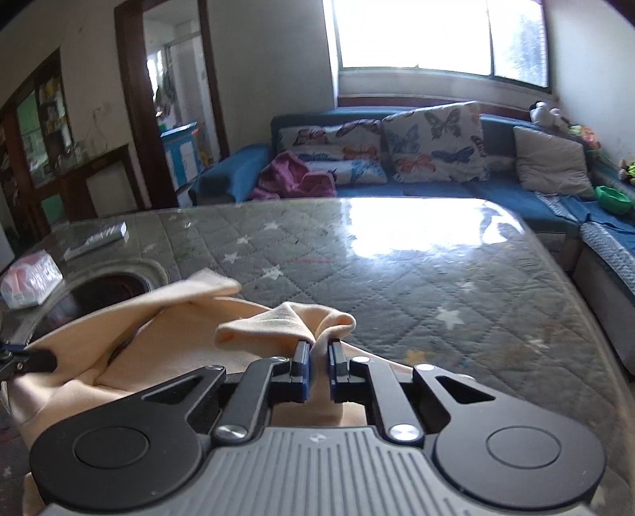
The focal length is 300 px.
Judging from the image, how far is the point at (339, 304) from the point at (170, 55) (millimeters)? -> Straight line: 4347 millimeters.
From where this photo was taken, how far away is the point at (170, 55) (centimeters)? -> About 275 centimeters from the camera.
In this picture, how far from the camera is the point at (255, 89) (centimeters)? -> About 163 centimeters from the camera.
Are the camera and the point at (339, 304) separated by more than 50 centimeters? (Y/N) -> N
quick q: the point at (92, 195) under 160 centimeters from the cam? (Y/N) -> N
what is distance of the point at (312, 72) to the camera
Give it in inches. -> It's 61 inches away.
